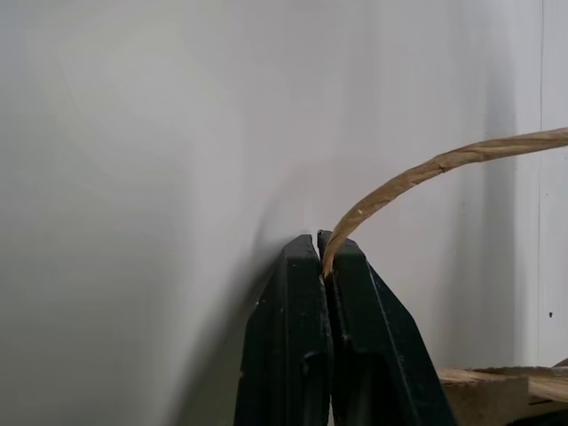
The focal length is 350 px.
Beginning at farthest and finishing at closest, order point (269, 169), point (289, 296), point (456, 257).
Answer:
1. point (456, 257)
2. point (269, 169)
3. point (289, 296)

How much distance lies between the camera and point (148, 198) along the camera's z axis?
0.07 m

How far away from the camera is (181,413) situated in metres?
0.07

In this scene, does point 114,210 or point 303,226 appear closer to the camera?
point 114,210

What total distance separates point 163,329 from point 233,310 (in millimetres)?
18

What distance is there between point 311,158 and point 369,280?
0.05 metres

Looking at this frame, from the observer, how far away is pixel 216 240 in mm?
81

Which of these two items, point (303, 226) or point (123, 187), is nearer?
point (123, 187)

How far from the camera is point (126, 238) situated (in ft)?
0.22

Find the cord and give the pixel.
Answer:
[416, 174]

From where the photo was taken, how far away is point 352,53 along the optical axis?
4.74 inches

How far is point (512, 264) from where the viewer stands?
225mm

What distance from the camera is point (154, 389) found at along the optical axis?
70mm

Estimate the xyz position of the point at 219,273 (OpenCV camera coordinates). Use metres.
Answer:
(-0.014, 0.014, 0.082)

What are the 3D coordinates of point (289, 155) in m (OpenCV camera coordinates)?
(0.003, -0.016, 0.099)

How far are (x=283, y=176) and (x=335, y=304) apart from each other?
0.138 feet

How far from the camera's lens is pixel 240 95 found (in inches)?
3.43

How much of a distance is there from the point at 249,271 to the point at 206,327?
0.02m
